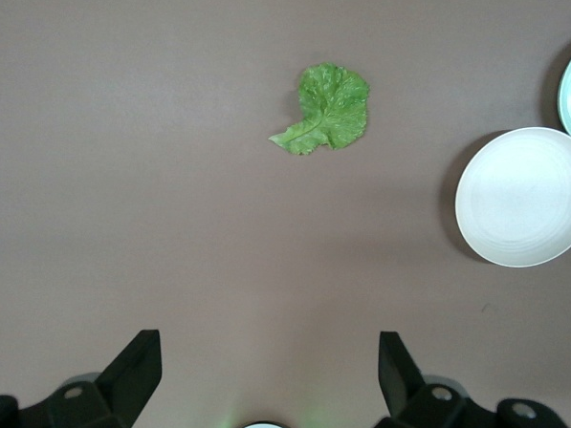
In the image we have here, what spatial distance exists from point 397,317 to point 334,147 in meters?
0.319

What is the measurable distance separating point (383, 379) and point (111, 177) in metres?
0.586

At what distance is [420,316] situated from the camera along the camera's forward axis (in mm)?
650

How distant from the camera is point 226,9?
558mm

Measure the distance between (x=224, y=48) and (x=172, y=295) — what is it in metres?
0.421

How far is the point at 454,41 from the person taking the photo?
1.828ft

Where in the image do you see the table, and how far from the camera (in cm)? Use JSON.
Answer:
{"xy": [270, 348], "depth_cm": 66.9}

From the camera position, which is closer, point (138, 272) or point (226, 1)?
point (226, 1)

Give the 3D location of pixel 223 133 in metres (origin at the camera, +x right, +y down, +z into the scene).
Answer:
(-0.099, -0.129, 0.595)

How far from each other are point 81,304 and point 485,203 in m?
0.714

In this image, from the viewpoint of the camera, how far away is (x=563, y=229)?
1.942 ft

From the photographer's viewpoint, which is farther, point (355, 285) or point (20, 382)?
point (20, 382)

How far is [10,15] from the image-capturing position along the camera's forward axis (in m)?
0.568

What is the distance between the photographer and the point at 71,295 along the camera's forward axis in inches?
25.90

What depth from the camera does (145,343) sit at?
0.453ft

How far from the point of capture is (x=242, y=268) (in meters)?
0.640

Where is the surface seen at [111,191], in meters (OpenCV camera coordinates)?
(-0.289, -0.037, 0.619)

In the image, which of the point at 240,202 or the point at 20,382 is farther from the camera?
the point at 20,382
